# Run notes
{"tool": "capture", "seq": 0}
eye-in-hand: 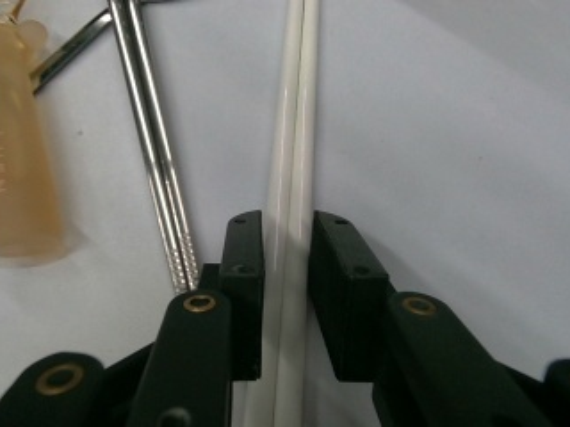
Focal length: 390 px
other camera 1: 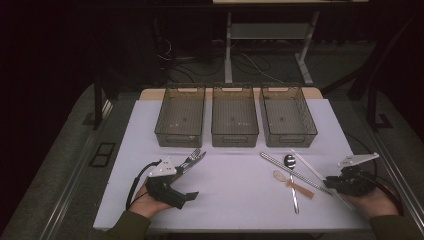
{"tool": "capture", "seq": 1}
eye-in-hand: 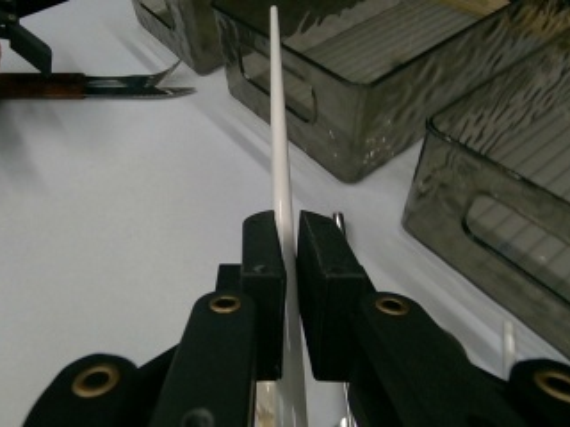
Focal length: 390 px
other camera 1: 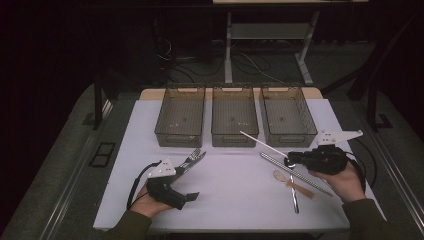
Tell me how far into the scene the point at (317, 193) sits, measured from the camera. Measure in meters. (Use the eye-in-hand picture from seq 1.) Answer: 0.259
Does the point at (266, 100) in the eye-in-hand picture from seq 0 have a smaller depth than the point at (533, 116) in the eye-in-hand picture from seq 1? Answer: Yes.
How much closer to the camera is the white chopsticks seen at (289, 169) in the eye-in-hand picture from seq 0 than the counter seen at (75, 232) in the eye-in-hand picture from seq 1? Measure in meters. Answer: 0.128
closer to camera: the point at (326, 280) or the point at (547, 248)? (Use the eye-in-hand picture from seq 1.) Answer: point at (326, 280)
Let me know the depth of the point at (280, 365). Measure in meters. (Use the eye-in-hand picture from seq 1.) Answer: 0.077
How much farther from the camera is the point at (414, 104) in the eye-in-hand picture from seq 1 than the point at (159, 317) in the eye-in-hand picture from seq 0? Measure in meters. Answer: 0.138
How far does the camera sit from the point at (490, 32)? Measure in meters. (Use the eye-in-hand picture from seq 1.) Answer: 0.249
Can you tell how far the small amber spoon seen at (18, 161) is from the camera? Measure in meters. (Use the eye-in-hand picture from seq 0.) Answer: 0.100
